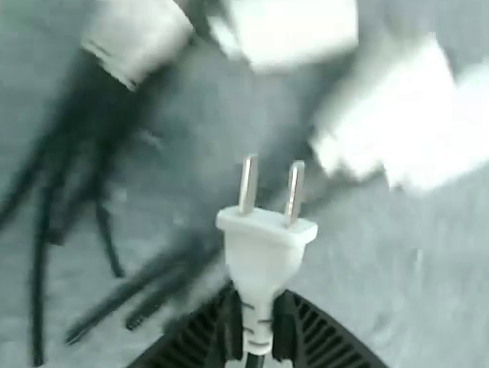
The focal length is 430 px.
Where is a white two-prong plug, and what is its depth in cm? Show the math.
Location: (267, 241)
Opposite edges: (226, 262), (307, 244)
Size in pixels = √((307 − 226)² + (262 − 244)²) = 83 px
Real size ≈ 2.5 cm
Distance = focal length × real size ÷ size in pixels = 430 × 2.5 ÷ 83 = 13.0 cm
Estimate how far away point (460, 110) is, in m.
0.184
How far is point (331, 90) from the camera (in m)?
0.199
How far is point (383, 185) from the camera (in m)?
0.203
